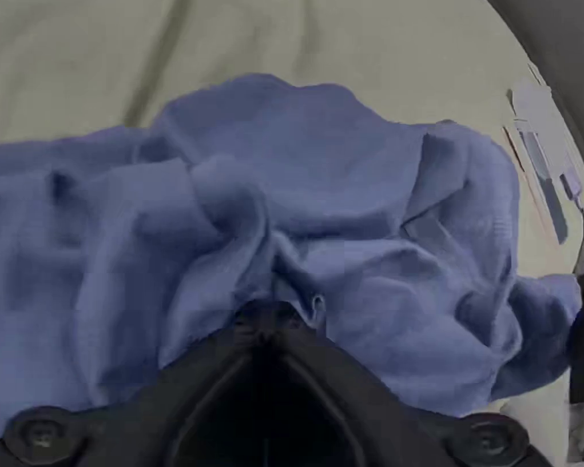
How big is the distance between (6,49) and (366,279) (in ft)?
0.63

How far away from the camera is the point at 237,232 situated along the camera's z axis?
0.09 meters

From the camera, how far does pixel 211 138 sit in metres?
0.10

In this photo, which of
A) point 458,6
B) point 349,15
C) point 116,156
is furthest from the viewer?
point 458,6

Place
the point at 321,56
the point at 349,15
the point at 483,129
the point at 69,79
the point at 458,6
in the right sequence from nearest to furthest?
the point at 69,79, the point at 321,56, the point at 349,15, the point at 483,129, the point at 458,6

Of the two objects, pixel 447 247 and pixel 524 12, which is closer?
pixel 447 247

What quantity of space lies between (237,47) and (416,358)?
0.17 metres

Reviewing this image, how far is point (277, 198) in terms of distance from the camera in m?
0.09

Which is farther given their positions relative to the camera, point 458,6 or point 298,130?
point 458,6

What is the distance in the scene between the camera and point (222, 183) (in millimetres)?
88

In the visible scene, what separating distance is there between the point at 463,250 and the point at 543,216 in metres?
0.25

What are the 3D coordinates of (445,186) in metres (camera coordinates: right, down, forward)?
(0.063, -0.017, 0.124)

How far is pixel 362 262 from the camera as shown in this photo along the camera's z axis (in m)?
0.10

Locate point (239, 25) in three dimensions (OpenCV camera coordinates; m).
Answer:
(-0.031, -0.125, 0.166)

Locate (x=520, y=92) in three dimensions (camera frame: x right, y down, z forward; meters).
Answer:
(0.299, -0.163, 0.326)

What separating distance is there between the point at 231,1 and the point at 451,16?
338 mm

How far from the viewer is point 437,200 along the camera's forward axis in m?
0.12

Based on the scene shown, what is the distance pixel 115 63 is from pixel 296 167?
0.352 ft

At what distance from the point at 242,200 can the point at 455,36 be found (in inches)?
15.10

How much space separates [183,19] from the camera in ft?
0.49

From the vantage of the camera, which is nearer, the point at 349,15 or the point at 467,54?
the point at 349,15

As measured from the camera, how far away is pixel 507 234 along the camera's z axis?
12.6cm

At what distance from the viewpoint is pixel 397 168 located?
4.06 inches
